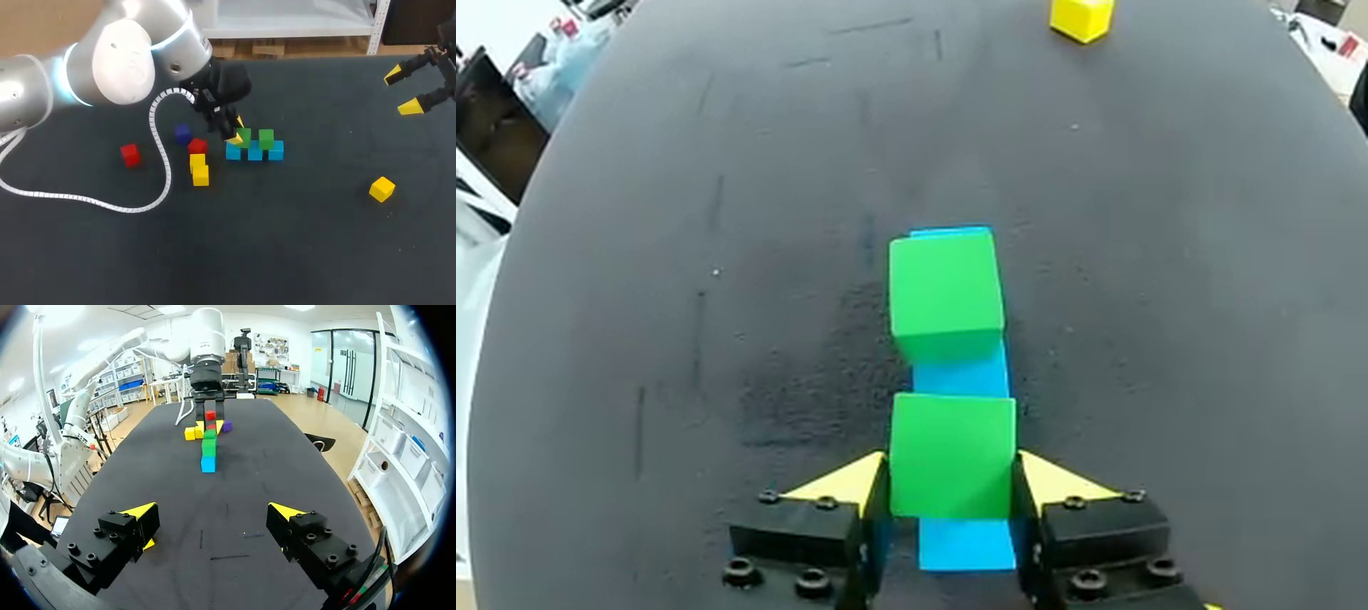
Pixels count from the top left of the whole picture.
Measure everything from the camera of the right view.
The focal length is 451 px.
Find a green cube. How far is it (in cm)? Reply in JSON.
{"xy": [955, 454], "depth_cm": 10.7}
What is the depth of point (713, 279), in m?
0.196
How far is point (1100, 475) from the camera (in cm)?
15.3
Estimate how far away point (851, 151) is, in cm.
22.5
